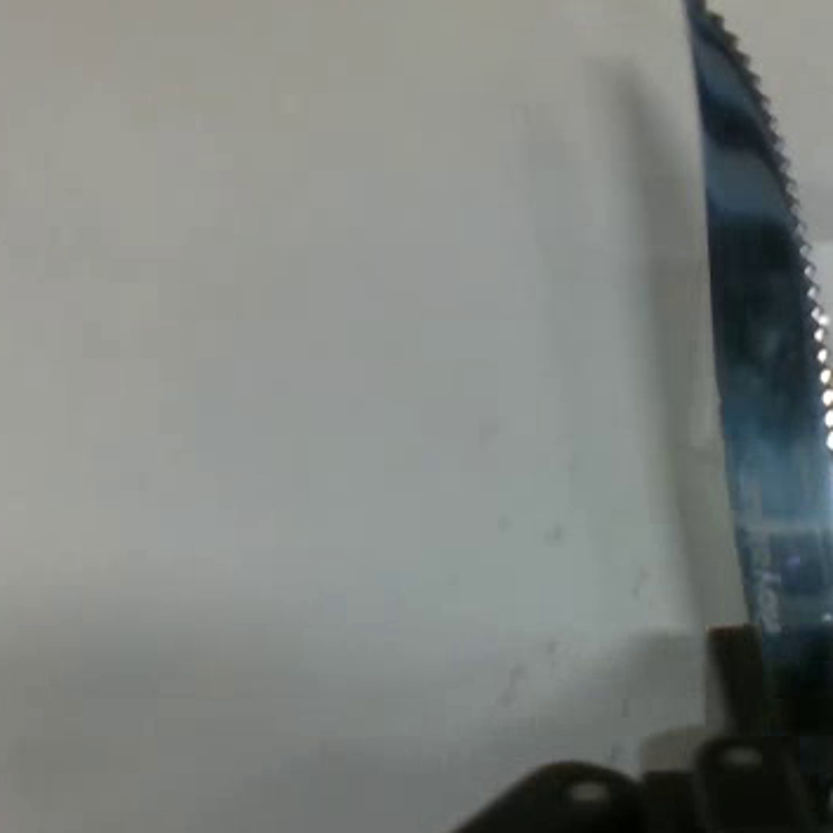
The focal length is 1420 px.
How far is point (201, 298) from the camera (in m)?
0.24
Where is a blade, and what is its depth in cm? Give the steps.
Position in the image: (786, 466)
Edges: (720, 398), (832, 384)
Apparent size = √((832 - 720)² + (398 - 384)²) = 113 px
Physical size ≈ 1.5 cm
Distance = focal length · physical size / apparent size = 1420 · 1.5 / 113 = 18.8 cm
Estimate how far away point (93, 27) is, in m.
0.24
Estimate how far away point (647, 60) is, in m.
0.23
